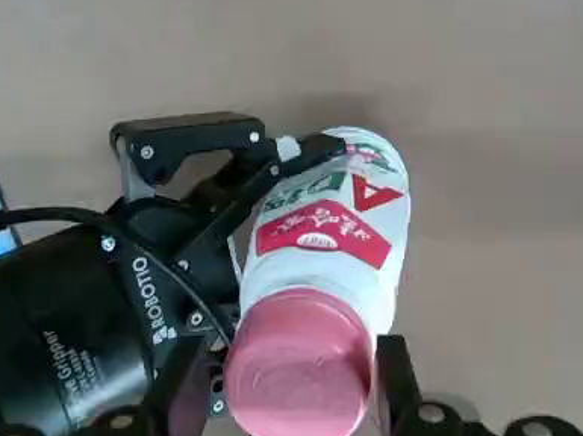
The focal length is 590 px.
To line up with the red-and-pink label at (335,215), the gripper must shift right.
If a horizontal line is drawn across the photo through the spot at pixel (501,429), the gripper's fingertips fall above it.
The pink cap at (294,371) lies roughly 0.7 centimeters from the fingertips.
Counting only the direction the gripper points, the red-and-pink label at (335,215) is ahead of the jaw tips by 5.1 centimeters.
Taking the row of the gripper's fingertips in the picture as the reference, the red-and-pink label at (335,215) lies above it.
